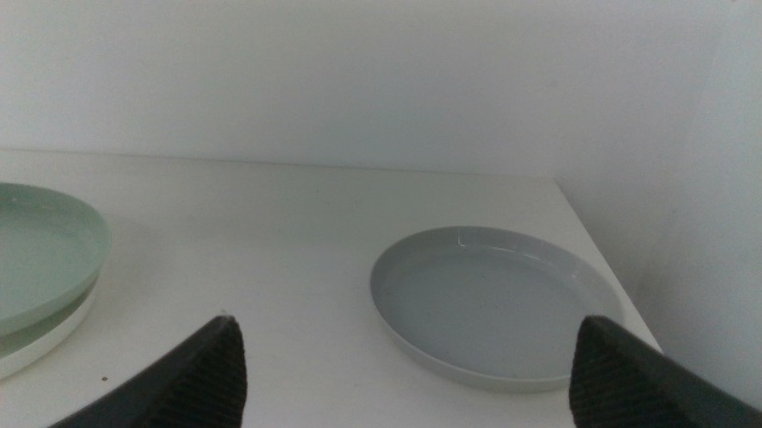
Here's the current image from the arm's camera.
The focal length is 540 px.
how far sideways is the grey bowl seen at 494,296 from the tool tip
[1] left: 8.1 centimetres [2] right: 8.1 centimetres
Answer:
2
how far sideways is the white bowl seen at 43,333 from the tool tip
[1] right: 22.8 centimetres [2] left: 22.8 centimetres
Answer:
2
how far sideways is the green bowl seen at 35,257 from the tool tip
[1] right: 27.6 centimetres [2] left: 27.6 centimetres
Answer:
2
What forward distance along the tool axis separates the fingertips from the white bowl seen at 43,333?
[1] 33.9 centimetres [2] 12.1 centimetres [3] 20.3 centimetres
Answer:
3
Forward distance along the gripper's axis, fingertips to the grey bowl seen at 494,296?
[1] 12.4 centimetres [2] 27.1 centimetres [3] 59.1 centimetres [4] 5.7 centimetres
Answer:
2
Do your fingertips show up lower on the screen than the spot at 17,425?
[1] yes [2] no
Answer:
2
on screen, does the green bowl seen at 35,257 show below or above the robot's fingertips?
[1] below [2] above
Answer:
2
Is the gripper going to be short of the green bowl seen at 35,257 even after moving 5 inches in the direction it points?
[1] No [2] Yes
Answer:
2
